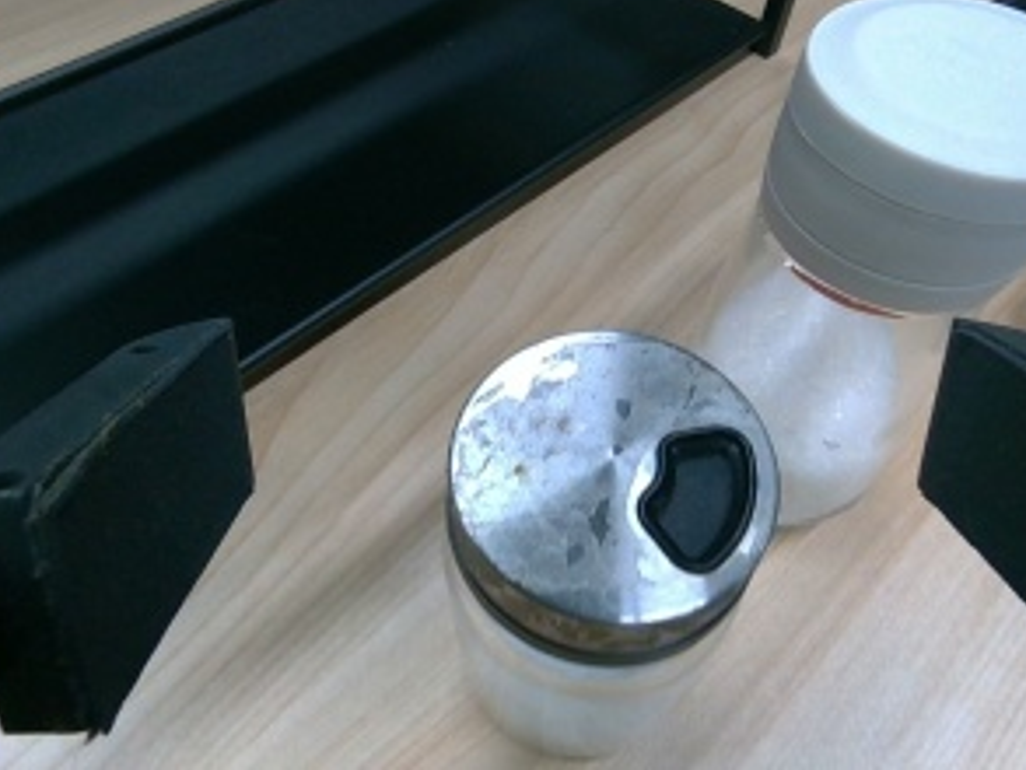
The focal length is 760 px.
If you guide a person sharing the camera's view toward the jar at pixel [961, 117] by clock directions, with 12 straight ahead, is it closer to 3 o'clock or 9 o'clock? 3 o'clock
Imagine arms parked at each side of the frame. Which arm, left or right, would need to stretch less to reach the jar? Right
